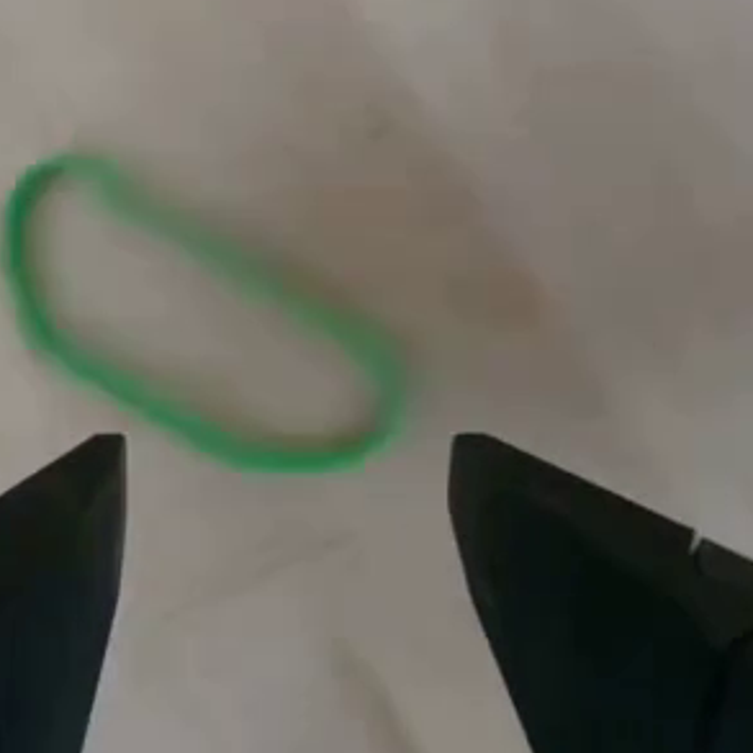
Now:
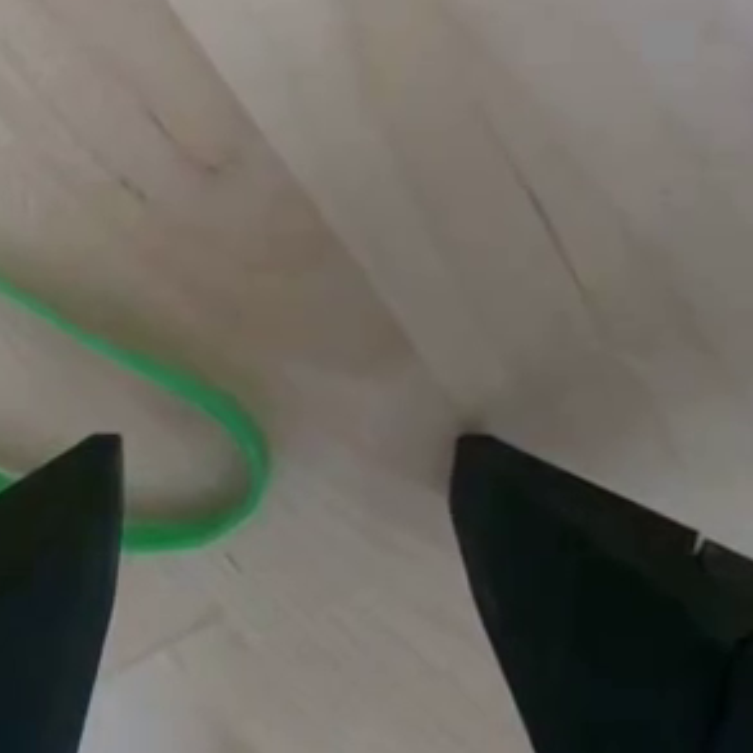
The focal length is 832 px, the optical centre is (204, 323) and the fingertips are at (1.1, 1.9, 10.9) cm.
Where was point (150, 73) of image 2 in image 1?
[317, 47]
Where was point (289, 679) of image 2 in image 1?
[406, 598]
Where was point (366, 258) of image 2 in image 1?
[502, 214]
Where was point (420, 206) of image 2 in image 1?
[554, 168]
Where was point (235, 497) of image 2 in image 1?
[366, 428]
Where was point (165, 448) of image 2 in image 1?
[307, 381]
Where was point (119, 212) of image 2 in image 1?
[283, 170]
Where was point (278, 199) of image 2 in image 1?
[426, 159]
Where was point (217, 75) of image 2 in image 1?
[374, 48]
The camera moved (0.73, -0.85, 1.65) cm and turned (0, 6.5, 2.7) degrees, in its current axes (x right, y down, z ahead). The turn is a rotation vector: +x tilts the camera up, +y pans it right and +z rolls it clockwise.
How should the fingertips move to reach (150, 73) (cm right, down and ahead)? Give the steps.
In image 1: (317, 47)
Lens distortion: small
With the camera's turn undone = (317, 47) rotated by (0, -6.5, -2.7) degrees = (209, 46)
Parallax in x = 209 − 150 = 59 px
Pixels from centre = 209 − 204 = 5 px
Depth = (focal length × move right − pixels from centre × move ahead) / parallax = (832 × 0.73 − 5 × 1.65) / 59 = (607.36 − 8.25) / 59 = 599.11 / 59 = 10.2 cm
Right of the camera = (x − centre x) × depth / focal length = (150 − 204) × 10.2 / 832 = -0.7 cm
Down from the camera = (y − centre y) × depth / focal length = (73 − 323) × 10.2 / 832 = -3.1 cm
From the fingertips = (right, down, depth) − fingertips = (-0.7, -3.1, 10.2) − (1.1, 1.9, 10.9) = (-1.8, -5.0, -0.7) cm
Is that point where the fingertips would close? no
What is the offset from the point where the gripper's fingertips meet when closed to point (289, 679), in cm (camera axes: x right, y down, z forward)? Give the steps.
In image 1: (406, 598)
Lens distortion: small
With the camera's turn undone = (406, 598) rotated by (0, -6.5, -2.7) degrees = (321, 585)
Parallax in y = 585 − 679 = -94 px
Pixels from centre = 585 − 323 = 262 px
Depth = (focal length × move down − pixels from centre × move ahead) / parallax = (832 × (-0.85) − 262 × 1.65) / (-94) = (-707.2 − 432.3) / (-94) = -1139.5 / (-94) = 12.1 cm
Right of the camera = (x − centre x) × depth / focal length = (289 − 204) × 12.1 / 832 = 1.2 cm
Down from the camera = (y − centre y) × depth / focal length = (679 − 323) × 12.1 / 832 = 5.2 cm
From the fingertips = (right, down, depth) − fingertips = (1.2, 5.2, 12.1) − (1.1, 1.9, 10.9) = (0.1, 3.3, 1.2) cm
Is that point where the fingertips would close? no
